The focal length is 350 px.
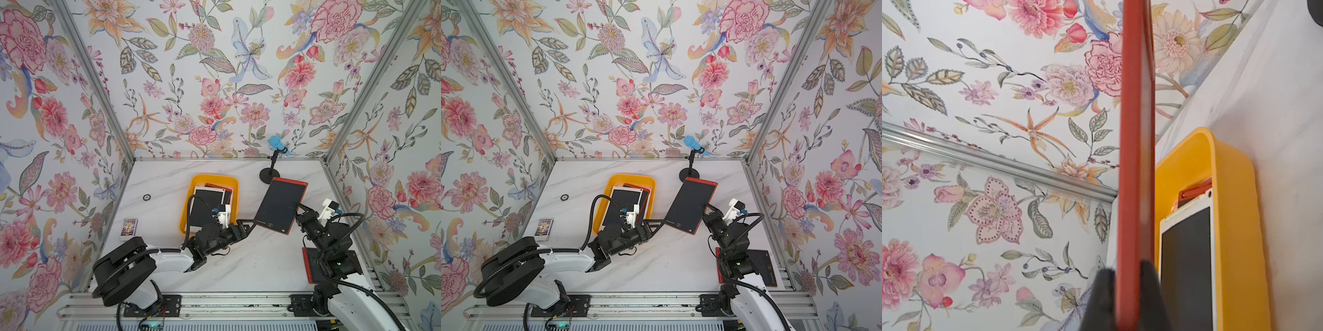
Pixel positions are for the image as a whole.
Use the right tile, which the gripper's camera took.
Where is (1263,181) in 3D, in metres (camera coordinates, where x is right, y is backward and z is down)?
(0.187, -0.409, 0.015)

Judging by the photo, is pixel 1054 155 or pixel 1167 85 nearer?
pixel 1167 85

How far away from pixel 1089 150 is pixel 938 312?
464 millimetres

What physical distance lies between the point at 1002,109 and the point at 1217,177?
0.611 metres

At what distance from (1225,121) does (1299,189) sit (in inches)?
7.53

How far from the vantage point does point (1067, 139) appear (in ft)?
2.971

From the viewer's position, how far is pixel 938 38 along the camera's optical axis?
69.2 cm

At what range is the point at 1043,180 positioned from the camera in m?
1.035

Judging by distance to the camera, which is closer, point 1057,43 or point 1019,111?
point 1057,43

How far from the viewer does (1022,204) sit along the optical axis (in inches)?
39.60

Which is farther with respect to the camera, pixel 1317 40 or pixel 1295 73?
pixel 1295 73

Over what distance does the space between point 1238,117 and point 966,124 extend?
68.3cm

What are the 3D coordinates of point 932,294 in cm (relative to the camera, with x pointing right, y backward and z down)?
(-37.0, -85.1, 25.0)

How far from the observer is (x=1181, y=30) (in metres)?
0.597

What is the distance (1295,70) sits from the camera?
0.390 m

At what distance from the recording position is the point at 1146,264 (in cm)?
9.5

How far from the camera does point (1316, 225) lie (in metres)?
0.328
